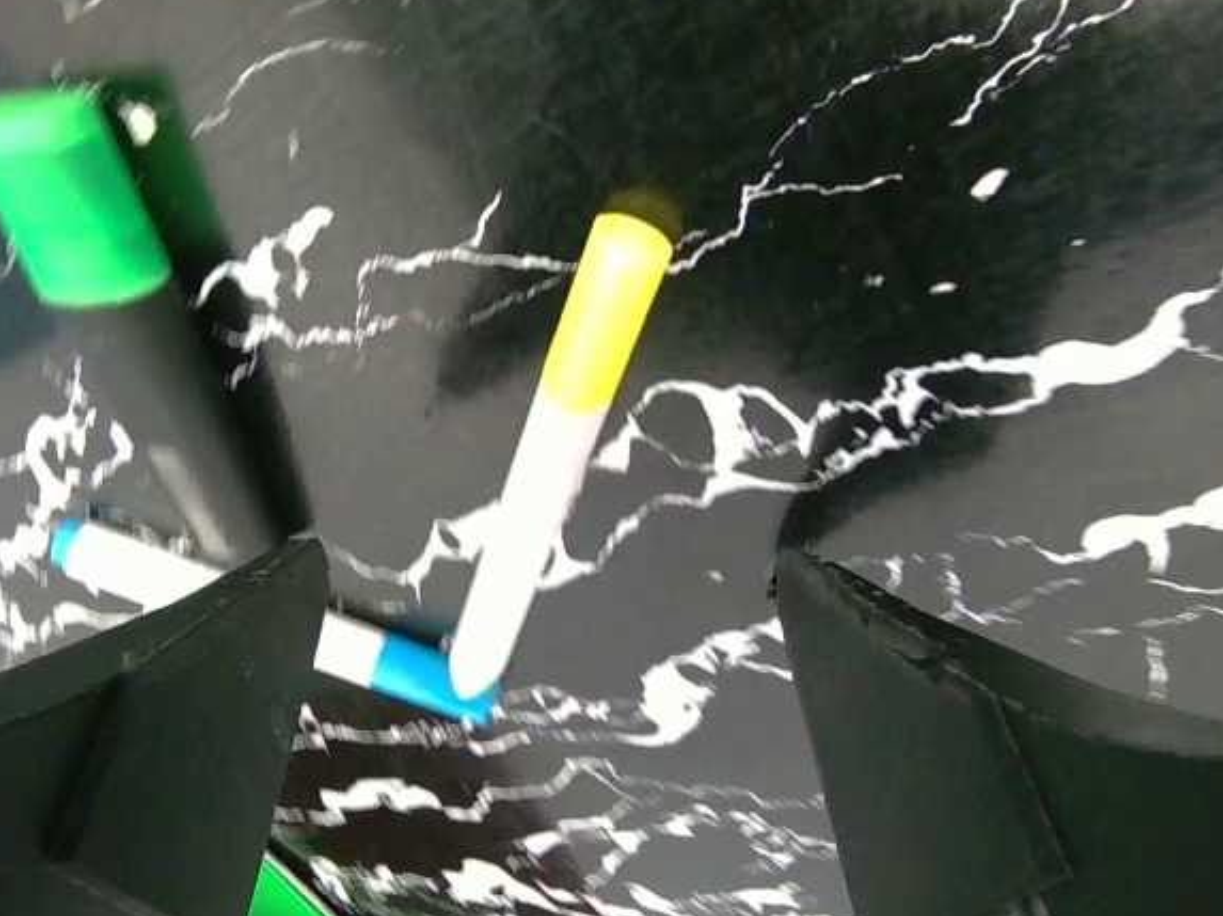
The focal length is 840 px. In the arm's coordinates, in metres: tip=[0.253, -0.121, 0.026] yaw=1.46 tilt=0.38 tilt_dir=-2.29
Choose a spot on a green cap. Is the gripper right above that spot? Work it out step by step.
Green cap: pixel (41, 152)
Where the gripper would land: (582, 505)
Offset right in the image ≈ -0.086 m
Offset up in the image ≈ 0.064 m
Image right, in the arm's axes = (cos(yaw), sin(yaw)) = (cos(1.46), sin(1.46)) = (0.111, 0.994)
Image up, in the arm's axes = (-sin(yaw), cos(yaw)) = (-0.994, 0.111)
Move = offset right × image right + offset up × image up = -0.086 × (0.111, 0.994) + 0.064 × (-0.994, 0.111) = (-0.073, -0.078) m
Target = tip + move = (0.253, -0.121) + (-0.073, -0.078) = (0.180, -0.199) m
Length of the move = √((-0.073)² + (-0.078)²) = 0.107 m
Lined up (within 0.02 m)? 0.107 ≥ 0.02, so no
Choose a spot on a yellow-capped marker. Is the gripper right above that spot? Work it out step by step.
Yellow-capped marker: pixel (626, 257)
Where the gripper would land: (582, 505)
Offset right in the image ≈ 0.007 m
Offset up in the image ≈ 0.054 m
Image right, in the arm's axes = (cos(yaw), sin(yaw)) = (cos(1.46), sin(1.46)) = (0.111, 0.994)
Image up, in the arm's axes = (-sin(yaw), cos(yaw)) = (-0.994, 0.111)
Move = offset right × image right + offset up × image up = 0.007 × (0.111, 0.994) + 0.054 × (-0.994, 0.111) = (-0.053, 0.013) m
Target = tip + move = (0.253, -0.121) + (-0.053, 0.013) = (0.200, -0.108) m
Length of the move = √((-0.053)² + 0.013²) = 0.055 m
Lined up (within 0.02 m)? 0.055 ≥ 0.02, so no
